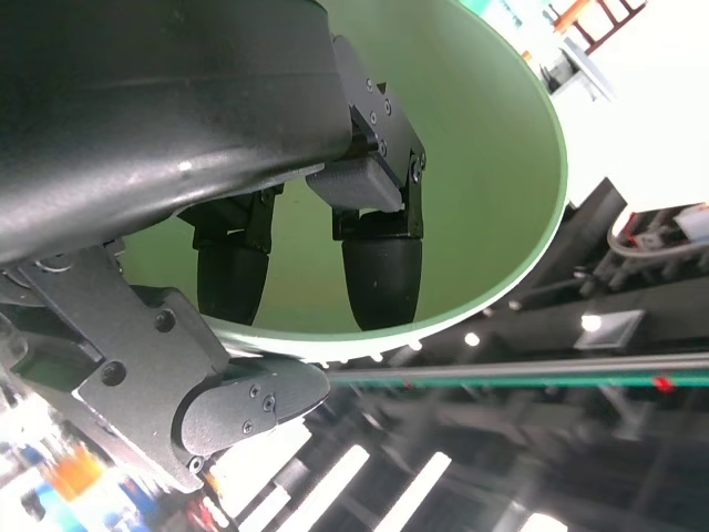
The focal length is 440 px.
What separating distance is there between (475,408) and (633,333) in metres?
1.745

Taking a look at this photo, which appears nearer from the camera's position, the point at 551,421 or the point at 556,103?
the point at 556,103

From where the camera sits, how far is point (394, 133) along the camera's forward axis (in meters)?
0.127

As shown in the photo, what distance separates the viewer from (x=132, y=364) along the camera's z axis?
7.8 centimetres

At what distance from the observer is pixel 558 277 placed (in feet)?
18.454

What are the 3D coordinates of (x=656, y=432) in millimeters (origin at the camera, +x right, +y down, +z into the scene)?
(2271, 1276, 3293)

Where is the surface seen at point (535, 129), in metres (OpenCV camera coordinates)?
(0.079, -0.063, 0.195)

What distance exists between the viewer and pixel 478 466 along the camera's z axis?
13.505 ft

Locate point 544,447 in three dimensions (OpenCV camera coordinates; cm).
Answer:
(159.3, 157.0, 374.4)

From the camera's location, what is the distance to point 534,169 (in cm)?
19.1

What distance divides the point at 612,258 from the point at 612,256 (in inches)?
2.31

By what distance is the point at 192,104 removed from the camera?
6.3 centimetres

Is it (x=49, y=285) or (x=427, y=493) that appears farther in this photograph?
(x=427, y=493)

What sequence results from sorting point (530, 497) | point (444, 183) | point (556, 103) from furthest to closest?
point (530, 497) → point (556, 103) → point (444, 183)

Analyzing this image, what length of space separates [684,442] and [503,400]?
1.629 meters

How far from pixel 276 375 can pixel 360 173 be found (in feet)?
0.190

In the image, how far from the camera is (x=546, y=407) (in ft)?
13.149

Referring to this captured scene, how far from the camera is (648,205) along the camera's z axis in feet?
6.974

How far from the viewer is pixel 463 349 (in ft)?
19.028

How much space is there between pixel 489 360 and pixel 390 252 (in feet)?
17.845

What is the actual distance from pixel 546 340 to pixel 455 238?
4995 millimetres

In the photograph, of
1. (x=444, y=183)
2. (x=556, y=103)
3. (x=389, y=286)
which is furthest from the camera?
(x=556, y=103)

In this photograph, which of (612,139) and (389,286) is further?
(612,139)
